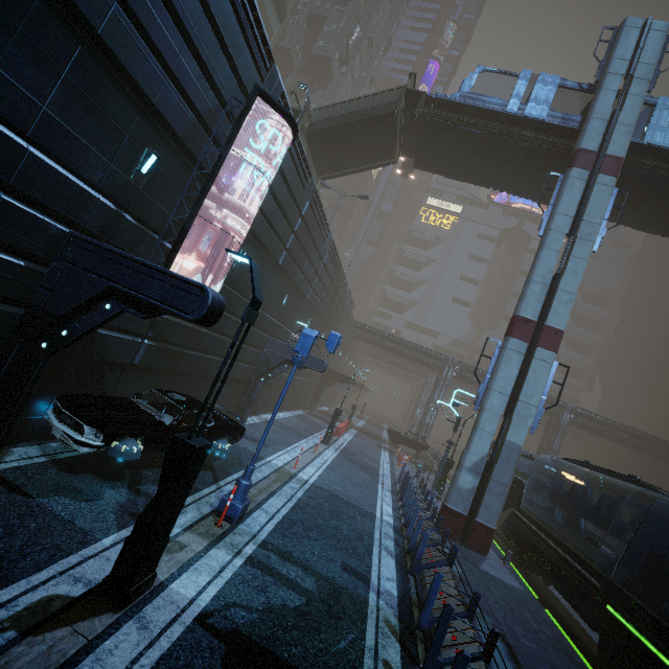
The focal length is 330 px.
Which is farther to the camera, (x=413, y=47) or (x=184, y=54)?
(x=413, y=47)

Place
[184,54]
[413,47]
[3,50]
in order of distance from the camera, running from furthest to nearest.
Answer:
[413,47], [184,54], [3,50]

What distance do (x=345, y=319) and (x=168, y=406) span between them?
1070 inches

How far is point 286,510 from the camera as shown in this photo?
33.8 feet

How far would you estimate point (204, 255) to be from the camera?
448 inches

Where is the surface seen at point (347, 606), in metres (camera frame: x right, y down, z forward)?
(0.28, 5.78, 7.10)

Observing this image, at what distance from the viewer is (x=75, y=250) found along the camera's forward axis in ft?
22.3

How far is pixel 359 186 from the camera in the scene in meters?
73.9

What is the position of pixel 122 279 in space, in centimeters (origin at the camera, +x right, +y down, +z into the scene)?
(-408, -106, 645)

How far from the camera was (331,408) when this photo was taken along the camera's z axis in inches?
1911

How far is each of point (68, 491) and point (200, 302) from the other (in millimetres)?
4958

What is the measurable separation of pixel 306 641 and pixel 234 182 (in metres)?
12.0

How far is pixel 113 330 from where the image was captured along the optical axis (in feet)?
29.7

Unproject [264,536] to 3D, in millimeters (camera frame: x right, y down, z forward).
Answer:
(-1742, 5069, 8383)

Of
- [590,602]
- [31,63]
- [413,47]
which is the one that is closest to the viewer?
[31,63]

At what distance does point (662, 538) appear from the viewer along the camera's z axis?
30.3 ft

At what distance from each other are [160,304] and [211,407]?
7.19ft

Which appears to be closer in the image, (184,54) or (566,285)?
(184,54)

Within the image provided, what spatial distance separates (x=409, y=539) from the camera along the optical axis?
11.8 m

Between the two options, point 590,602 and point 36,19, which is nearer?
point 36,19

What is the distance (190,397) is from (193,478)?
5158 millimetres

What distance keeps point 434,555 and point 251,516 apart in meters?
5.68

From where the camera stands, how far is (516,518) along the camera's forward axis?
15539 mm
